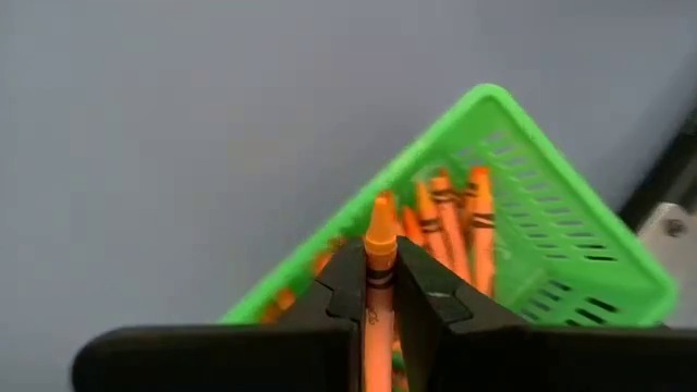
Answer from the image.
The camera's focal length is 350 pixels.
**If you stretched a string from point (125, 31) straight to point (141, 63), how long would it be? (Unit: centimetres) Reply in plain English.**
Roughly 1.8 centimeters in a straight line.

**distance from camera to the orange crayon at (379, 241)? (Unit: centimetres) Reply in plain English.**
Its depth is about 9.1 centimeters.

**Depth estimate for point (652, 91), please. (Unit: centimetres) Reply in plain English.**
Around 19.2 centimeters.

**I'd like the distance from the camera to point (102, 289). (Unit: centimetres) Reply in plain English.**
Approximately 17.8 centimeters.

